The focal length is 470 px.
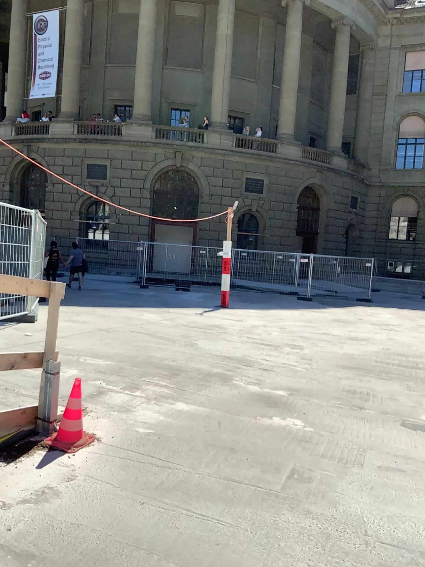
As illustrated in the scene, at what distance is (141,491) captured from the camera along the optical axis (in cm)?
285

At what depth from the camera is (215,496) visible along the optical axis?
2.83 metres

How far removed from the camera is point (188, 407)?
4.16m

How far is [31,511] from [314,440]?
2.06 meters

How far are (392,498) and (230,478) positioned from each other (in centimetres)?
100

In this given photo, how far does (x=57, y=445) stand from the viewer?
10.9 ft

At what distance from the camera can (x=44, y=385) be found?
11.7 feet

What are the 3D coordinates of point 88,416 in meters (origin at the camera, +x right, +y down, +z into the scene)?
(-1.02, 1.10, 3.88)

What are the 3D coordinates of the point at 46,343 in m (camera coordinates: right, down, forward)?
(-1.25, 0.46, 3.55)

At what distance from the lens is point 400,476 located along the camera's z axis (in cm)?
321

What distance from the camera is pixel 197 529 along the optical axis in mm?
2521

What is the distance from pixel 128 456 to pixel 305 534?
1.32 meters

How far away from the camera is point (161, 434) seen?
12.0 feet

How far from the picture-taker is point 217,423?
3883 millimetres

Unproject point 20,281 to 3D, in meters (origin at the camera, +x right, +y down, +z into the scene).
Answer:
(-1.37, 0.00, 3.35)
